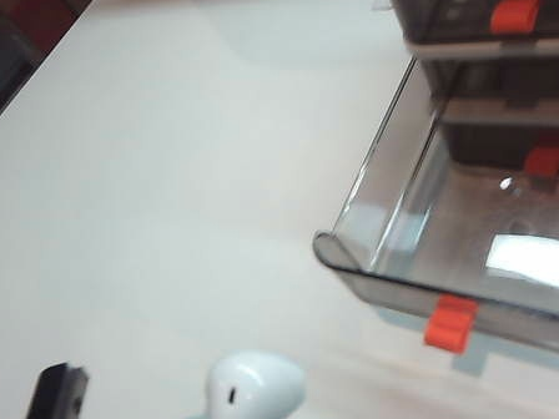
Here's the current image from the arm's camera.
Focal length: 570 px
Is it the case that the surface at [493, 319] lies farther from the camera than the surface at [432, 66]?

No

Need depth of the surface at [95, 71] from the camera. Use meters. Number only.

0.707

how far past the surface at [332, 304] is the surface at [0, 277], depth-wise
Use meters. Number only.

0.190

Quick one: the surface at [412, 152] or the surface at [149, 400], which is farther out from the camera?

surface at [149, 400]

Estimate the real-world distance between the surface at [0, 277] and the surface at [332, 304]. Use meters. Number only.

0.353

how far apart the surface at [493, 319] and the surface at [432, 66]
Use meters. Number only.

0.147

